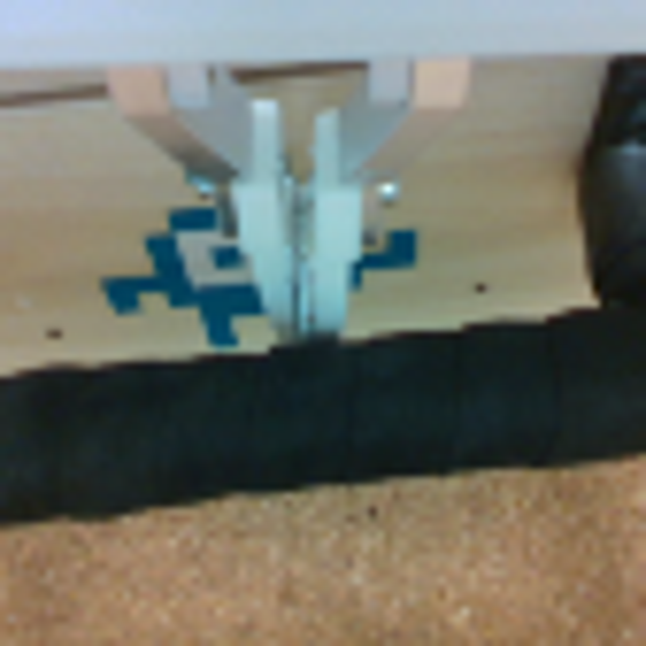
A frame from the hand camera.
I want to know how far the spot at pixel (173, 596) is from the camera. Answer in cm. Measured from the camera, the spot at pixel (173, 596) is 28.4 centimetres away.
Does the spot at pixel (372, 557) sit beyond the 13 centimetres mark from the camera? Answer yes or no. yes
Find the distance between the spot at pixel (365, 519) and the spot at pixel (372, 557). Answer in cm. The distance separating the spot at pixel (365, 519) and the spot at pixel (372, 557) is roughly 1.4 centimetres.
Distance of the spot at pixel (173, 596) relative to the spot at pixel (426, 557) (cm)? The actual distance between the spot at pixel (426, 557) and the spot at pixel (173, 596) is close to 8.9 centimetres.
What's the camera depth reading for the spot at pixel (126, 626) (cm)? The distance between the lens and the spot at pixel (126, 626) is 27.9 centimetres.
